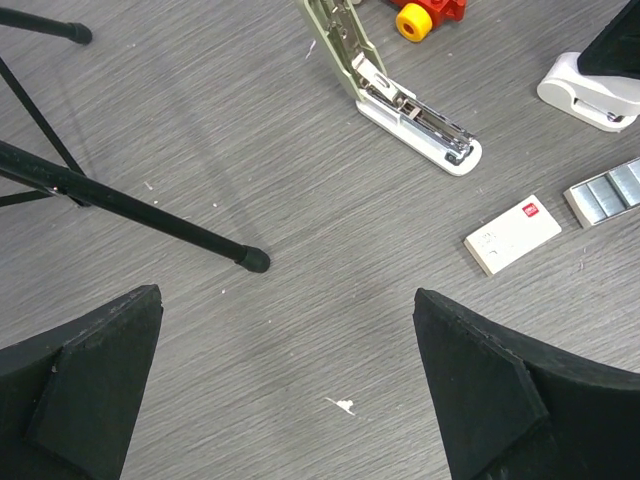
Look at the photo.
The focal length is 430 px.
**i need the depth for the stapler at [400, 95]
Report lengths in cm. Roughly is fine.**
Looks like 32 cm.

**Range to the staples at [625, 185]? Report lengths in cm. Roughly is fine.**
It's about 30 cm away.

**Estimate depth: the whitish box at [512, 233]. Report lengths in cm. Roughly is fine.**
I'd say 30 cm.

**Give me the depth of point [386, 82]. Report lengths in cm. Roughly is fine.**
31 cm.

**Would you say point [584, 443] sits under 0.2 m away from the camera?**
yes

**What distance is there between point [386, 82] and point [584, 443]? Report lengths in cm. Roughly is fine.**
It comes to 29 cm.

